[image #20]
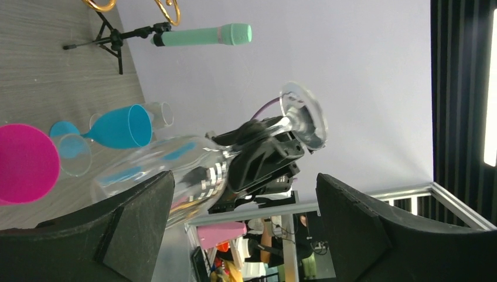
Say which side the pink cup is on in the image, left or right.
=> Left.
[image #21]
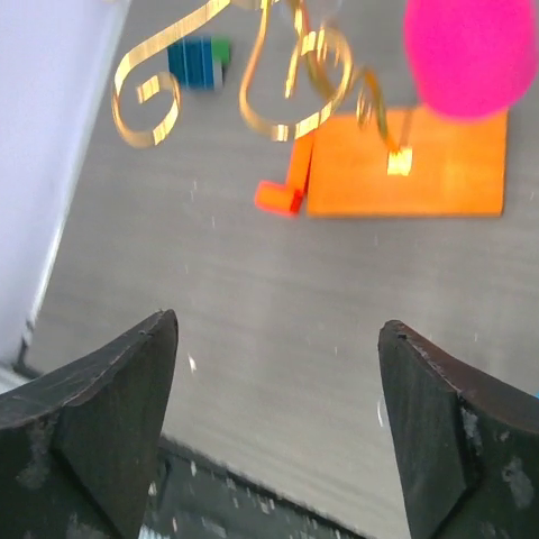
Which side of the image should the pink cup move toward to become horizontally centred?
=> Left.
